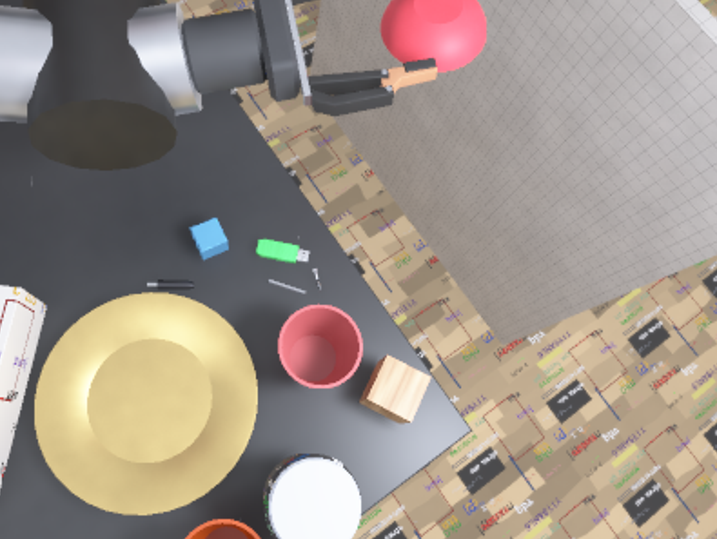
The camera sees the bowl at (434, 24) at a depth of 46.8 cm.
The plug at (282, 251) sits 61.8 cm from the camera.
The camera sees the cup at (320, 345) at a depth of 60.1 cm.
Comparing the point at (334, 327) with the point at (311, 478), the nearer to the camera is the point at (311, 478).
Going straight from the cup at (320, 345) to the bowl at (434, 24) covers 31.0 cm.
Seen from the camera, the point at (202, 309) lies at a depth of 58.1 cm.
